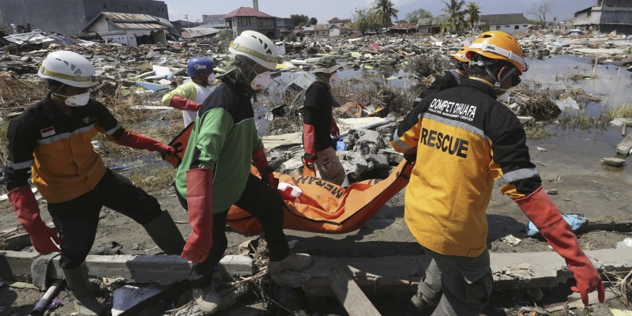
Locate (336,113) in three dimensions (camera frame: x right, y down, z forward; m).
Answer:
(0.51, -1.08, 8.73)

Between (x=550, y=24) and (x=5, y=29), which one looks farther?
(x=550, y=24)

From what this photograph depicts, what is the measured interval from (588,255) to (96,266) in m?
3.98

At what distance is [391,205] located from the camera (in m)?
4.39

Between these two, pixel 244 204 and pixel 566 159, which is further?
pixel 566 159

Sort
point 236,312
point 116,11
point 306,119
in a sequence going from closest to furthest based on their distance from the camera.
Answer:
point 236,312 → point 306,119 → point 116,11

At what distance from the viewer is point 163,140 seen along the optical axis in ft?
25.2

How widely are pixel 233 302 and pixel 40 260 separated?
1.68 meters

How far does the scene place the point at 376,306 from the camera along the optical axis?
270 centimetres

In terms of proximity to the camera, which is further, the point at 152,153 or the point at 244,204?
the point at 152,153

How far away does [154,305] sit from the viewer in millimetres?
2787

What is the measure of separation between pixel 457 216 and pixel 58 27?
48.5 m

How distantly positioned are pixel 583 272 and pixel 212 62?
419cm

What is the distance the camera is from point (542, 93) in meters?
9.27

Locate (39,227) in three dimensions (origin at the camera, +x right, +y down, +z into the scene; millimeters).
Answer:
(-1839, 460, 2410)

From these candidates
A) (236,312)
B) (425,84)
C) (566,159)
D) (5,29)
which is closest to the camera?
(236,312)

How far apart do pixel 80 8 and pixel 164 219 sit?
145 feet

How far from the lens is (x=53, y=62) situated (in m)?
2.26

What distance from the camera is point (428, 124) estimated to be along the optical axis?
1.94 meters

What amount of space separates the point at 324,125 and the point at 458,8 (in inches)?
2191

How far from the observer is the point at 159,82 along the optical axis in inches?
592

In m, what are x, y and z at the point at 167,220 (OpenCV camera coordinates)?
(-1.23, 0.51, 2.99)

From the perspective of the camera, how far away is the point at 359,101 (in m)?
9.86
